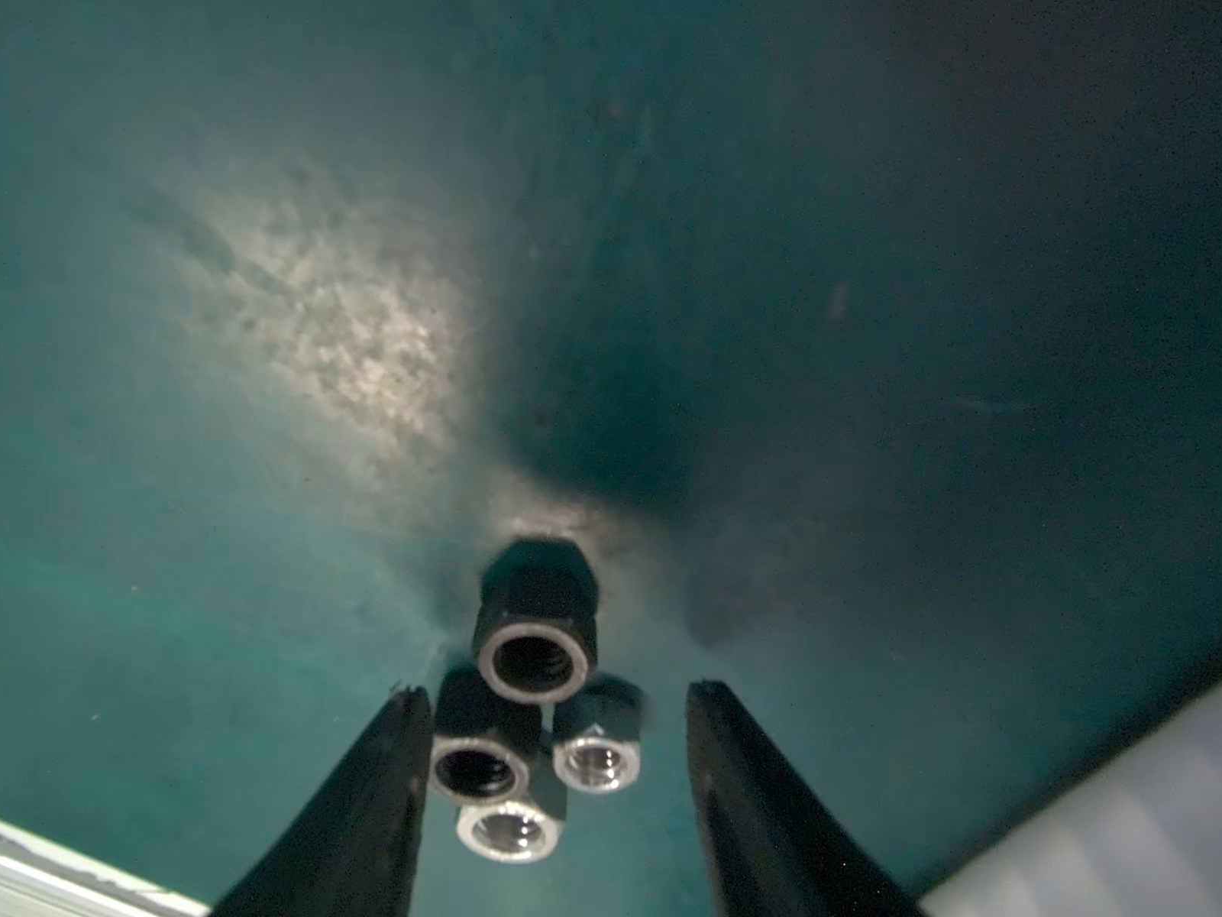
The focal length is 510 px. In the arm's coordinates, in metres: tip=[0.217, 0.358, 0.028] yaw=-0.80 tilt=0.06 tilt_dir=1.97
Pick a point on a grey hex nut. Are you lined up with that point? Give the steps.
Grey hex nut: pixel (534, 641)
Going straight down, the gripper lands at: (550, 670)
Error right in the image ≈ -0.003 m
Error up in the image ≈ 0.014 m
Image right, in the arm's axes = (cos(yaw), sin(yaw)) = (cos(-0.80), sin(-0.80)) = (0.697, -0.717)
Image up, in the arm's axes = (-sin(yaw), cos(yaw)) = (0.717, 0.697)
Move = error right × image right + error up × image up = -0.003 × (0.697, -0.717) + 0.014 × (0.717, 0.697) = (0.008, 0.012) m
New position = tip + move = (0.217, 0.358) + (0.008, 0.012) = (0.225, 0.370) m
Distance to move = √(0.008² + 0.012²) = 0.014 m
Lined up (within 0.02 m)? 0.014 < 0.02, so yes
